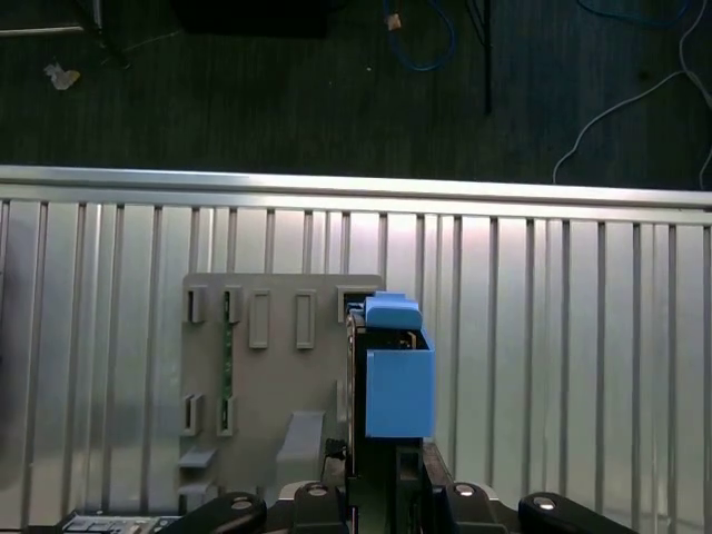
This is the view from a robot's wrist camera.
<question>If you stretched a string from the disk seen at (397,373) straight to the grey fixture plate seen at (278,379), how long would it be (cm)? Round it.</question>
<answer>35 cm</answer>
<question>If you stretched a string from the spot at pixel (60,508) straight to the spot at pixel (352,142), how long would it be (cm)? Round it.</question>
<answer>108 cm</answer>
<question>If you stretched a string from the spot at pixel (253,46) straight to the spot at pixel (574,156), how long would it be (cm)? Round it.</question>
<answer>101 cm</answer>
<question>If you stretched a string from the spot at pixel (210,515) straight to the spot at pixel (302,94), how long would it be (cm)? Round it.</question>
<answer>133 cm</answer>
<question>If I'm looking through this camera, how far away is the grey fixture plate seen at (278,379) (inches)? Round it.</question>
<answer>18 in</answer>
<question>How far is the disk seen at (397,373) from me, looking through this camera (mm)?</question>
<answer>120 mm</answer>
